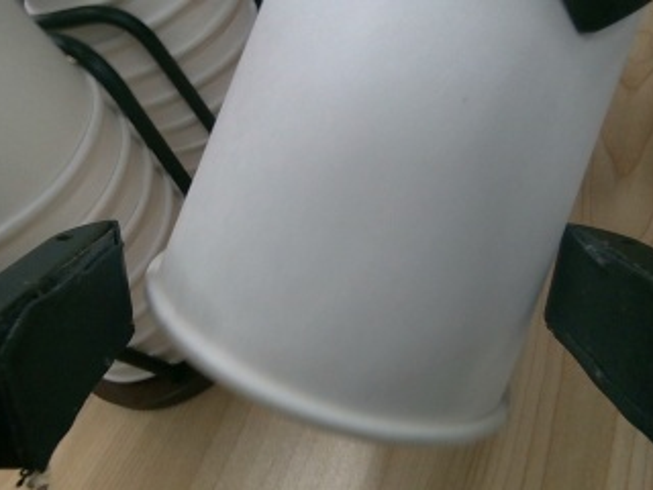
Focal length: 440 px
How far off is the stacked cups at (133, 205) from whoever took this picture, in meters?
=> 0.147
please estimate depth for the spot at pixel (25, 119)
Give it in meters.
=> 0.112
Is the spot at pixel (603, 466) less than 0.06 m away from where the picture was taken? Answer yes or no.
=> no
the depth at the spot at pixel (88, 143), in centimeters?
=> 12.8
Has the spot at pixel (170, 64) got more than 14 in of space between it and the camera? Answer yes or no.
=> no
